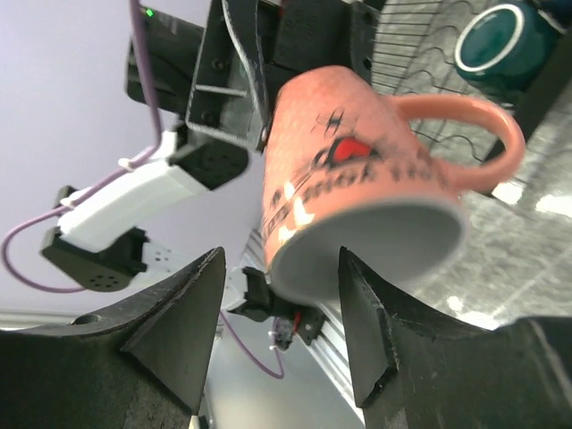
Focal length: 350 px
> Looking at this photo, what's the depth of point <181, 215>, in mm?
Roughly 863 mm.
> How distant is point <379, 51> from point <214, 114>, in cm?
roughly 55.3 cm
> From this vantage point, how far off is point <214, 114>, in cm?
Approximately 20.5 cm.
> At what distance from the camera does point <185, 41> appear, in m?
Looks like 0.259 m.
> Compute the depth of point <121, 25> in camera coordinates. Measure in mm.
I'd say 677 mm.
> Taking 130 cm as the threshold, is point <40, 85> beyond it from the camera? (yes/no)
no
